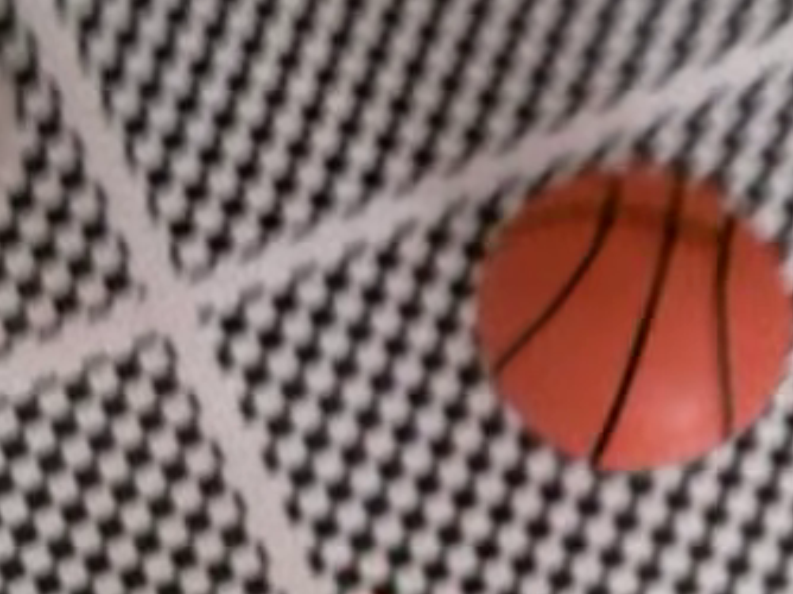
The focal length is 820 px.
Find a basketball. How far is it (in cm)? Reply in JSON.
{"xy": [635, 300], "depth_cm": 13.8}
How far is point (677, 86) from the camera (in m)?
0.190
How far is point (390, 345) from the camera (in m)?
0.191
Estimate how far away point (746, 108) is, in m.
0.190
